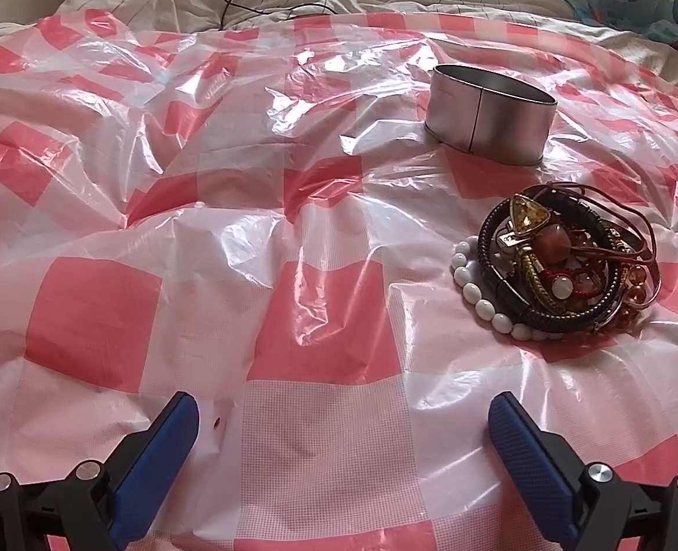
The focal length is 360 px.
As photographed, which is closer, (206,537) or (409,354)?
(206,537)

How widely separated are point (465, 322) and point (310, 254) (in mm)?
76

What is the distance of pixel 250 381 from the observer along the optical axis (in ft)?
0.381

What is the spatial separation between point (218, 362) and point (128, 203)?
148 millimetres

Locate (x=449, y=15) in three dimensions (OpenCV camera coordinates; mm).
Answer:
(176, -423, 450)

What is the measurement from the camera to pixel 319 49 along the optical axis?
0.358 m

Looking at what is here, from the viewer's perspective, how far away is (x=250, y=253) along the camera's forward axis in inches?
6.72

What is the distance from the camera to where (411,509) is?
0.291ft

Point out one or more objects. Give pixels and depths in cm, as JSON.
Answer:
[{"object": "red-and-white checked plastic sheet", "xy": [327, 323], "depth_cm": 13.6}, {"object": "open round metal tin", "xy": [489, 116], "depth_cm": 20.8}]

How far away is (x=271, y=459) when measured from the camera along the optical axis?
0.103m

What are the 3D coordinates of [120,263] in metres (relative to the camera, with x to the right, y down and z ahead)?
(-0.100, -0.007, 0.143)

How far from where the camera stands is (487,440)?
106 mm

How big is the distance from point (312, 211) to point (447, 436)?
0.133m

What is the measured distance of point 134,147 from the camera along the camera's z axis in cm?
22.4

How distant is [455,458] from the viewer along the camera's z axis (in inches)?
3.99

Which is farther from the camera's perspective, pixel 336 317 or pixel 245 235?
pixel 245 235

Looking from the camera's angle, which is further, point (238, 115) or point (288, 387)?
point (238, 115)

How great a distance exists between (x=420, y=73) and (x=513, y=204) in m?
0.221
